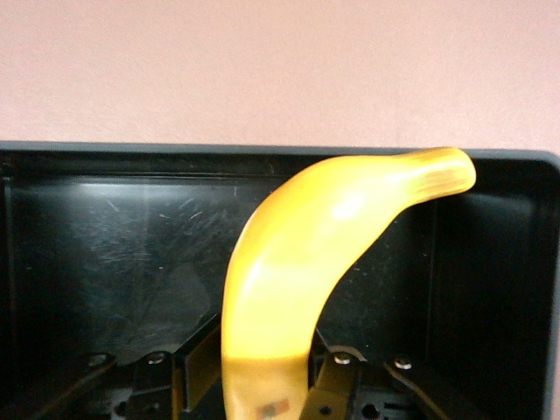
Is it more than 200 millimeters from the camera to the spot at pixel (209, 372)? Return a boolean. false
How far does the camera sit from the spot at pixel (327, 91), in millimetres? 227
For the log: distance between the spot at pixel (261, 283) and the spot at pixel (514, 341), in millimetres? 138
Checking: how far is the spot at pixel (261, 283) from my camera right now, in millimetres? 104
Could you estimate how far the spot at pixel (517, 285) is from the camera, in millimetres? 161
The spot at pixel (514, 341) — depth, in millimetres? 162
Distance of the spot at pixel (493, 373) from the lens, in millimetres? 175
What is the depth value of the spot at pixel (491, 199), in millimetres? 179
